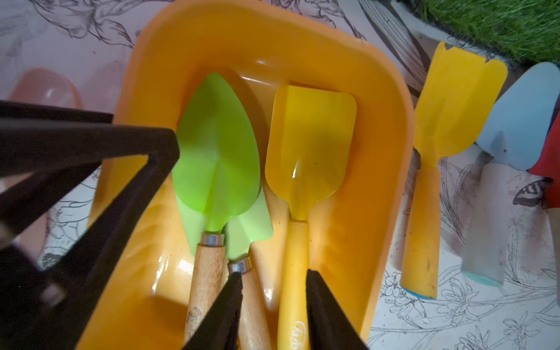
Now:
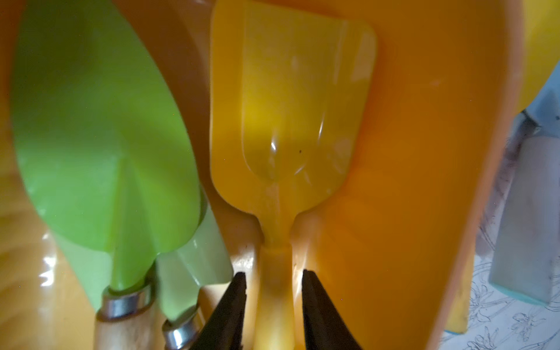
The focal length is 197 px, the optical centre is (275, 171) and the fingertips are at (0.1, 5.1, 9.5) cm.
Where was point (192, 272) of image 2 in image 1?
[247, 232]
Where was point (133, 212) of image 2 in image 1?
[222, 189]
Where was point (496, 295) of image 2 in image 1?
[482, 296]
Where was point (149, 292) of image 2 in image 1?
[223, 238]
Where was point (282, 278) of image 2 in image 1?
[304, 238]
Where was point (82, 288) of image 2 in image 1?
[185, 237]
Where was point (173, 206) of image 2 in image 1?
[244, 187]
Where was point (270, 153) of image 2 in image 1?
[298, 164]
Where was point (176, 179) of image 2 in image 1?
[247, 172]
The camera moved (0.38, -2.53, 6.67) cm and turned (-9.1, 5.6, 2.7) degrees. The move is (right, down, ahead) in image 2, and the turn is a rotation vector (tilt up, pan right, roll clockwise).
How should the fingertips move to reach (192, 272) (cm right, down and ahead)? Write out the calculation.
Same point in image 1: (247, 232)
Lens distortion: small
With the camera's turn undone = (247, 232) rotated by (9.1, -5.6, -2.7) degrees = (231, 201)
Parallax in y = 201 − 272 = -71 px
Pixels from centre = 201 − 171 = 30 px
Depth = (focal length × move down − pixels from centre × move ahead) / parallax = (197 × (-2.53) − 30 × 6.67) / (-71) = (-498.41 − 200.1) / (-71) = -698.51 / (-71) = 9.8 cm
Right of the camera ≈ -4.2 cm
Down from the camera ≈ 4.7 cm
From the fingertips = (right, down, depth) − fingertips = (-4.2, 4.7, 9.8) − (0.1, 5.1, 9.5) = (-4.3, -0.4, 0.3) cm
Between the fingers? maybe
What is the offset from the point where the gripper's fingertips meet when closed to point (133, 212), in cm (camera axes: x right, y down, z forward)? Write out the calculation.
Same point in image 1: (222, 189)
Lens distortion: small
With the camera's turn undone = (222, 189) rotated by (9.1, -5.6, -2.7) degrees = (201, 161)
Parallax in x = 201 − 133 = 68 px
Pixels from centre = 201 − 275 = -74 px
Depth = (focal length × move right − pixels from centre × move ahead) / parallax = (197 × 0.38 − (-74) × 6.67) / 68 = (74.86 − (-493.58)) / 68 = 568.44 / 68 = 8.4 cm
Right of the camera ≈ -6.1 cm
Down from the camera ≈ 1.6 cm
From the fingertips = (right, down, depth) − fingertips = (-6.1, 1.6, 8.4) − (0.1, 5.1, 9.5) = (-6.2, -3.5, -1.1) cm
Between the fingers? no
